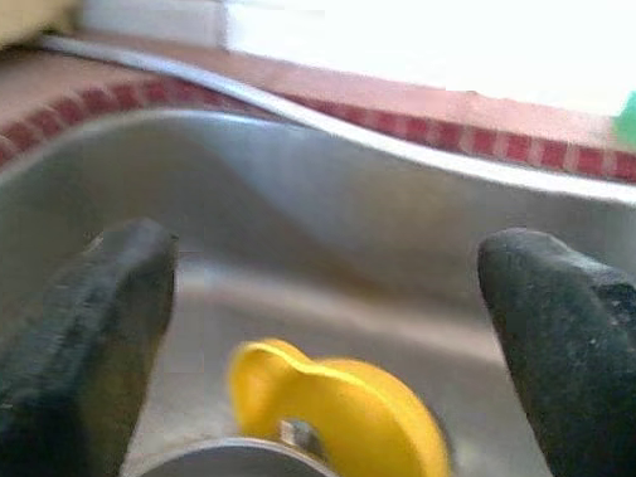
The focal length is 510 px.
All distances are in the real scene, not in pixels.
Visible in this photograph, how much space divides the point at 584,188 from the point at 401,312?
0.451ft

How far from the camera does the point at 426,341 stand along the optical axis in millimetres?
342

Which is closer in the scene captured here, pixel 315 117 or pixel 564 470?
pixel 564 470

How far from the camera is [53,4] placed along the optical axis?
333mm

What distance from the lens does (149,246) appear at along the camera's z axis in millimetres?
86

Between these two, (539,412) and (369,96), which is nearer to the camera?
(539,412)

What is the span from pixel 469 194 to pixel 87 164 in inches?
8.85

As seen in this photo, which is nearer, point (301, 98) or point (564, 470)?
point (564, 470)

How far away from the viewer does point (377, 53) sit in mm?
356

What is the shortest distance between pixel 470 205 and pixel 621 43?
0.490 ft

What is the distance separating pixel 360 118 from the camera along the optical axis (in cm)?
30.5

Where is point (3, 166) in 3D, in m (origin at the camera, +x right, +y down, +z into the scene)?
(-0.157, -0.036, 0.237)

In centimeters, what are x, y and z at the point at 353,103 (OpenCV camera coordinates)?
(2.2, -8.7, 32.0)

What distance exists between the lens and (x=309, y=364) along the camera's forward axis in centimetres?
25.4

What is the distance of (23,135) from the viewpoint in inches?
9.92

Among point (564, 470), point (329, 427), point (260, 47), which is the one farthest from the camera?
point (260, 47)

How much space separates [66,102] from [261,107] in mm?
116

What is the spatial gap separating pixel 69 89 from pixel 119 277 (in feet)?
0.907

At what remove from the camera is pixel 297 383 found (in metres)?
0.260

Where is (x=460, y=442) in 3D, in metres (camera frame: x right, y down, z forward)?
(0.082, 0.118, 0.297)

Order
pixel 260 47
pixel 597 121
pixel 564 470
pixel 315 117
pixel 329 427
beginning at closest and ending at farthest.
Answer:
pixel 564 470
pixel 329 427
pixel 315 117
pixel 597 121
pixel 260 47

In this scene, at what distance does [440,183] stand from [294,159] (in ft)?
0.290

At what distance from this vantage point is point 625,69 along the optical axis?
1.083 ft
